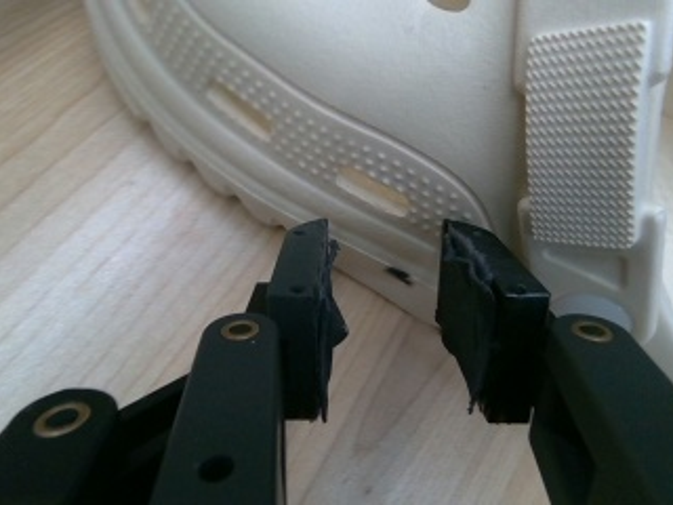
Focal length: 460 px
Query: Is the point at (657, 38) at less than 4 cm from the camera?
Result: Nope.
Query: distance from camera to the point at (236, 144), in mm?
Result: Approximately 108 mm.
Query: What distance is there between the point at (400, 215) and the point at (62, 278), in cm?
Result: It comes to 9.1 cm.
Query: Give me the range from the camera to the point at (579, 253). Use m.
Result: 0.087 m or so.
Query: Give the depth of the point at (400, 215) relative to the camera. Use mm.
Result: Roughly 103 mm.
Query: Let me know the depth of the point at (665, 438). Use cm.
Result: The depth is 5.2 cm.
